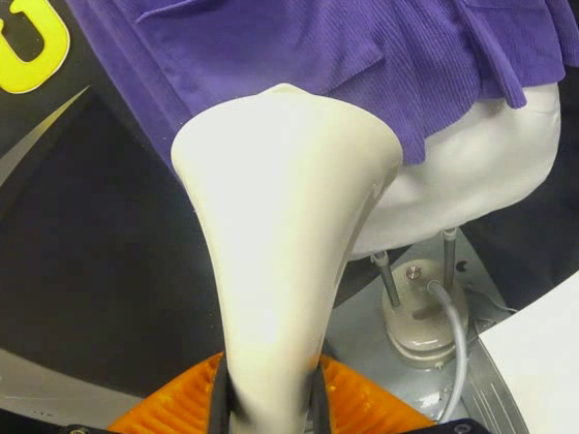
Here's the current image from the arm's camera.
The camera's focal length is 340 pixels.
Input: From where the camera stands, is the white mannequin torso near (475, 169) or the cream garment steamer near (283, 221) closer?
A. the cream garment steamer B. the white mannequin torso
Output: A.
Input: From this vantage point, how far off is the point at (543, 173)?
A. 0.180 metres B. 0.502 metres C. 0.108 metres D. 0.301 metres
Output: D.
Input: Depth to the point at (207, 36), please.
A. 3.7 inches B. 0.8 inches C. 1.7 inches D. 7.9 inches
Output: D.
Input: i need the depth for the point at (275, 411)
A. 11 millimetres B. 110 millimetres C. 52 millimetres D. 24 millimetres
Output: B.
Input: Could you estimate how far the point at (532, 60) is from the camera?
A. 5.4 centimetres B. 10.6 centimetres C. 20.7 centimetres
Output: C.
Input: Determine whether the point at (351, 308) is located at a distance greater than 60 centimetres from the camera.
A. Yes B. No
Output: A.
